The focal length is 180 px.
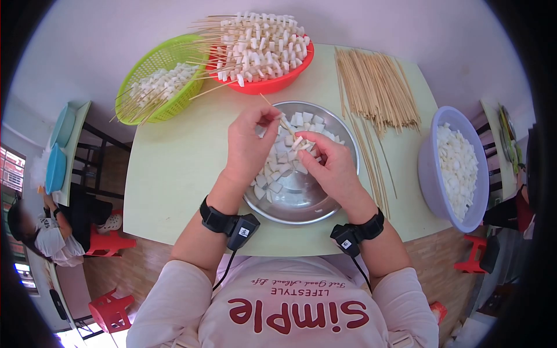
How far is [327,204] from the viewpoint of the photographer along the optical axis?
0.326m

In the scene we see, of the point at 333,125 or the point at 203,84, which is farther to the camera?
the point at 203,84

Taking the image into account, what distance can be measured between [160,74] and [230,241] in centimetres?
47.3

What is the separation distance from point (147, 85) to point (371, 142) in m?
0.563

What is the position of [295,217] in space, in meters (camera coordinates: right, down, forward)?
(0.047, 0.089, 0.312)

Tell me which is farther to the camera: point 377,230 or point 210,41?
point 210,41

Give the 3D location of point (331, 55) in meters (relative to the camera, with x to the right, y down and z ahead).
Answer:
(0.188, -0.336, 0.430)

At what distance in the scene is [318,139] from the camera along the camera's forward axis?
262mm

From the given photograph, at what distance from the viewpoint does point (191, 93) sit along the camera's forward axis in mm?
377

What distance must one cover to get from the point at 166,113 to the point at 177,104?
0.036 metres

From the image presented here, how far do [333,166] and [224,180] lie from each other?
0.168 metres

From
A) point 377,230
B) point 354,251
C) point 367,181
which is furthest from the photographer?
point 367,181

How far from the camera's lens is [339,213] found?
31.5 centimetres

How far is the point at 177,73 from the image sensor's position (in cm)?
36.5

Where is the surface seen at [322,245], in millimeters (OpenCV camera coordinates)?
(106, 152, 317)

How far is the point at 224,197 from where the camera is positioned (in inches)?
10.50

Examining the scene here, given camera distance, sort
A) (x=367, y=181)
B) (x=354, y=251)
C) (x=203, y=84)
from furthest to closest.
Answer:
(x=203, y=84) → (x=367, y=181) → (x=354, y=251)

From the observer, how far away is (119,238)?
0.850 m

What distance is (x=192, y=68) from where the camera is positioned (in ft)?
1.266

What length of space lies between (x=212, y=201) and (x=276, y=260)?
23.0cm

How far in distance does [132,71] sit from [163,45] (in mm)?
126

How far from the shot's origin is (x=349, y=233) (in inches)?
10.09

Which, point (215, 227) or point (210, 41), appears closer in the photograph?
point (215, 227)
